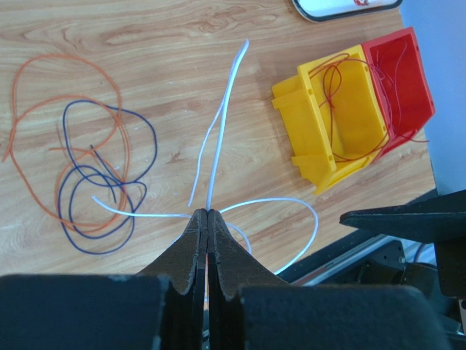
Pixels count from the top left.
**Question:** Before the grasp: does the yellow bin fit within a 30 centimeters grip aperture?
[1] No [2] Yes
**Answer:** [2] Yes

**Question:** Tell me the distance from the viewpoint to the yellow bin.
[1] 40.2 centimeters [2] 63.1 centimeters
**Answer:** [1] 40.2 centimeters

